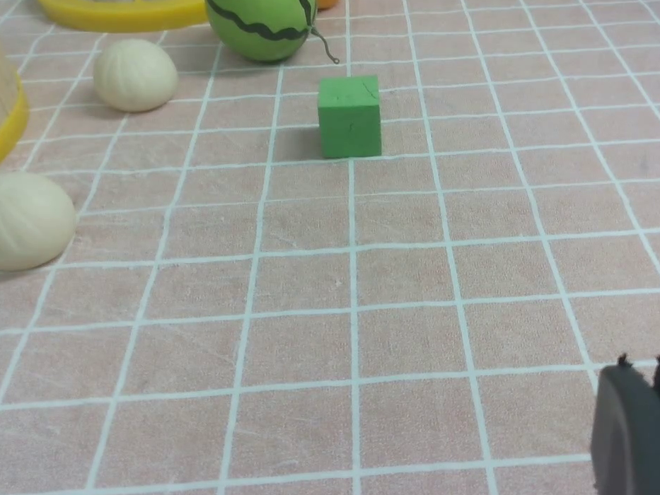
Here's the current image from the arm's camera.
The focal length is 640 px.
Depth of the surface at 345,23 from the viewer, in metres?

About 0.53 metres

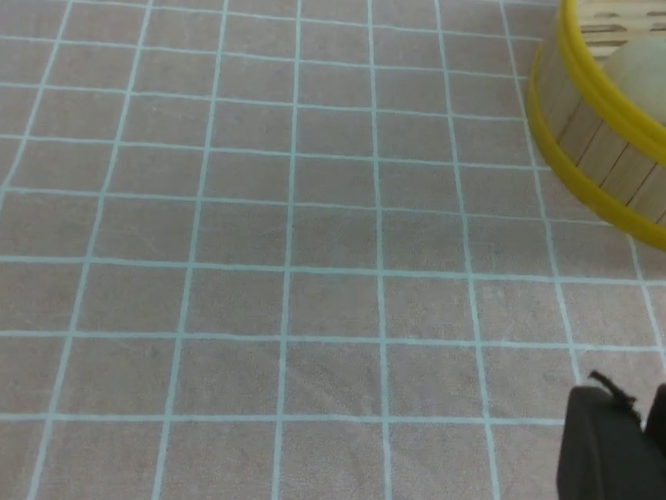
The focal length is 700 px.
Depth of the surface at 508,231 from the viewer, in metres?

About 0.38 metres

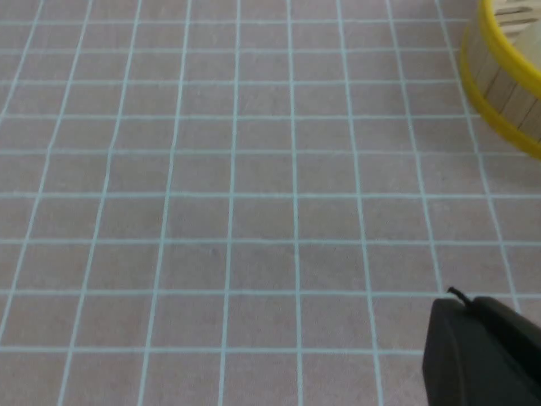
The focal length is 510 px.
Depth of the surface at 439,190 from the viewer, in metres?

About 0.38 metres

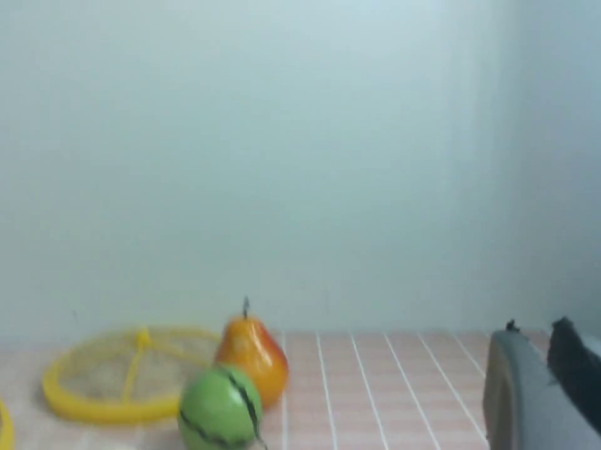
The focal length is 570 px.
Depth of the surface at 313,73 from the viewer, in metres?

About 0.70 metres

